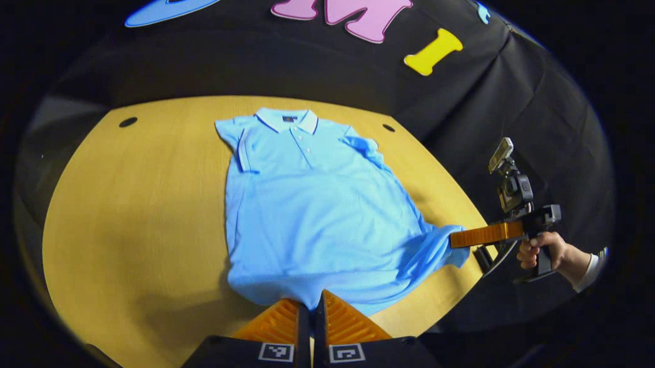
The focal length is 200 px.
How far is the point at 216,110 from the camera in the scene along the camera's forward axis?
0.43m

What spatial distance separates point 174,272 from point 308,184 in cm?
26.2

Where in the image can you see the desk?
[134,224]

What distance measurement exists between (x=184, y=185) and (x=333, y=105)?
589 mm

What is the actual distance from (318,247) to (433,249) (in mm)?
182

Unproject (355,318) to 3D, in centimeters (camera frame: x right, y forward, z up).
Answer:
(1.8, 8.8, -8.5)

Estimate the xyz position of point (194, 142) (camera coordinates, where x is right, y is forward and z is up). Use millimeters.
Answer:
(-266, 334, 105)

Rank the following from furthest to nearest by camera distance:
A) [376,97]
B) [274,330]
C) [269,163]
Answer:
1. [376,97]
2. [269,163]
3. [274,330]

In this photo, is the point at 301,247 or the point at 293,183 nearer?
the point at 301,247

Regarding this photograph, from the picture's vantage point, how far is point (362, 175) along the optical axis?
0.43m

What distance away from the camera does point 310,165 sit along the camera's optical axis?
393 mm

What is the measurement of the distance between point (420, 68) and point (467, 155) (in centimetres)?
44.9

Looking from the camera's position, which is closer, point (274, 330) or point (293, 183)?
point (274, 330)

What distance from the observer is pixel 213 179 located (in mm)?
286

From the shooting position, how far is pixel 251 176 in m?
0.32

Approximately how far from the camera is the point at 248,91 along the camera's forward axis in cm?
50.6

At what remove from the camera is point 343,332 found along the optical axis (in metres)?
0.07

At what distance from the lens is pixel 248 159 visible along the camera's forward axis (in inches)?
13.19

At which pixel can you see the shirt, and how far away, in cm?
[315, 212], 30.5 cm
